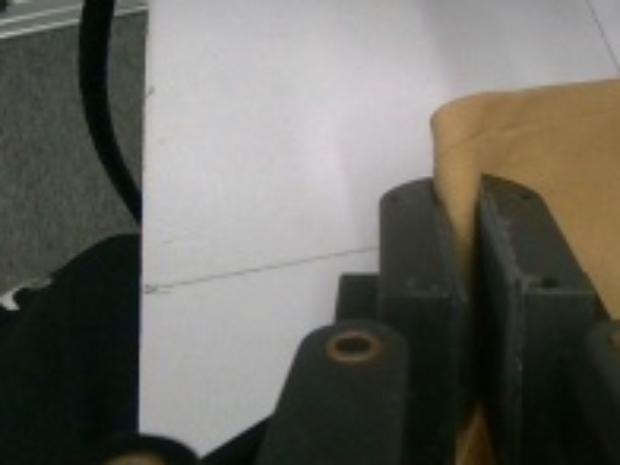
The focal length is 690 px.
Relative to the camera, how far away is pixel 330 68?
158 mm

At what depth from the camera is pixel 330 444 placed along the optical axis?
5.8 cm

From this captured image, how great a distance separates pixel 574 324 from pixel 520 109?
0.06m

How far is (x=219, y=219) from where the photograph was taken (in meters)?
0.14

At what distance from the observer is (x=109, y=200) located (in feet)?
3.08

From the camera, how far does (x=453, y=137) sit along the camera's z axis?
0.387 ft

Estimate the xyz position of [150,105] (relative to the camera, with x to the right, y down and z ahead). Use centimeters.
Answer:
(-3.6, -2.9, 16.1)

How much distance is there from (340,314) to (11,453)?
0.18 meters

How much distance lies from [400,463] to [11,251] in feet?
3.12

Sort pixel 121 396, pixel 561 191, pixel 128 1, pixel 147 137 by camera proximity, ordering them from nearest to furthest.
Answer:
pixel 561 191 → pixel 147 137 → pixel 121 396 → pixel 128 1

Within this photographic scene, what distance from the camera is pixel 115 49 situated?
1051 mm

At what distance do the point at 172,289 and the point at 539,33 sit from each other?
10.0 centimetres

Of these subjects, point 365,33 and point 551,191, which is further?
point 365,33

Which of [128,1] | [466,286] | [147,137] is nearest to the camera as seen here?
[466,286]

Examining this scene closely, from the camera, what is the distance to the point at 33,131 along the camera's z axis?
39.63 inches

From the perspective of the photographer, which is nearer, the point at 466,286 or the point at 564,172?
the point at 466,286

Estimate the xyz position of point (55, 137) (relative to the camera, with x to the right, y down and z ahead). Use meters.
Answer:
(-0.349, -0.134, 0.996)

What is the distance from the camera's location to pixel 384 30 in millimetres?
161

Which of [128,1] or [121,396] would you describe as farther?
[128,1]

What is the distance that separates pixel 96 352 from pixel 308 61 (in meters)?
0.14

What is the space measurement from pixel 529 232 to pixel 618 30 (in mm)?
91

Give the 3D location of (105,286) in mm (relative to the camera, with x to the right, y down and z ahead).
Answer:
(-73, 19, 264)

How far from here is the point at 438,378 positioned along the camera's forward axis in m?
0.08
